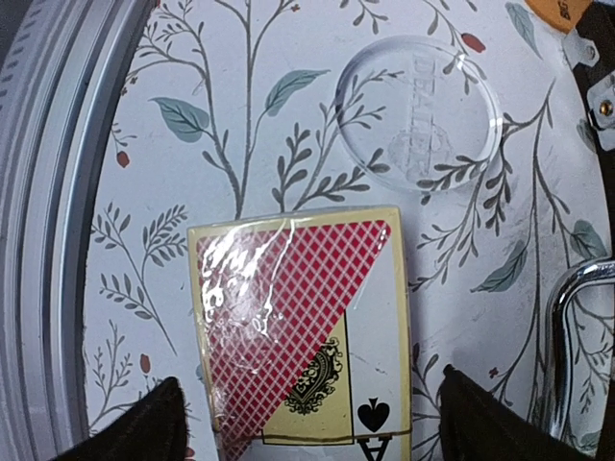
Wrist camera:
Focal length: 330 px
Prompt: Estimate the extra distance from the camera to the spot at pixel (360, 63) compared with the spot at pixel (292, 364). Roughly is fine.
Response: 1 inch.

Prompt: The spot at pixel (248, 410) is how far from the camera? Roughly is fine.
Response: 4 inches.

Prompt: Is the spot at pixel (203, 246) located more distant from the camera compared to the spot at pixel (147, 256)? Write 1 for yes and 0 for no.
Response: 0

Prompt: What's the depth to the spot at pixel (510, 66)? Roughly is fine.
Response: 4 inches.

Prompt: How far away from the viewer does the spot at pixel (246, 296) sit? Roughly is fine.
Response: 4 inches.

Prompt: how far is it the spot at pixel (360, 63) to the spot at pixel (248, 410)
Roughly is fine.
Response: 5 inches.

